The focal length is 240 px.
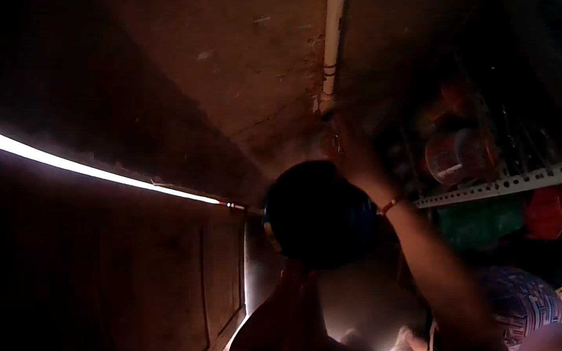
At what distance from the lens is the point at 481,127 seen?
29.9cm

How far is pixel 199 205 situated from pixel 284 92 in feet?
1.589

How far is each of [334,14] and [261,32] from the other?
0.304ft

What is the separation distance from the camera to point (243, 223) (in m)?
1.304

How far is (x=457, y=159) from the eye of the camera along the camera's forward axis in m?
0.410

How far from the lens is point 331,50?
310mm

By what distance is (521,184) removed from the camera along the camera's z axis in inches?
8.94

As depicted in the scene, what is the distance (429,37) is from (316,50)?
220mm

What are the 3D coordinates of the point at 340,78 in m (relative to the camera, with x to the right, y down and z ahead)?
(0.106, -0.184, 0.421)

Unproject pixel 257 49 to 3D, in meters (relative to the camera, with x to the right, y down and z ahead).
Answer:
(-0.038, -0.170, 0.300)

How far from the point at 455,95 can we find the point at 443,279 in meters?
0.359

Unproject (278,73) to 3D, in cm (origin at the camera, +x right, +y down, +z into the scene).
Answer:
(-1.0, -16.4, 37.0)

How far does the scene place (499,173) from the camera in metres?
0.271

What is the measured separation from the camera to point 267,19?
24.8cm

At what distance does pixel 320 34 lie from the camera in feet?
0.962

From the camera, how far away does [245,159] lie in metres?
0.723
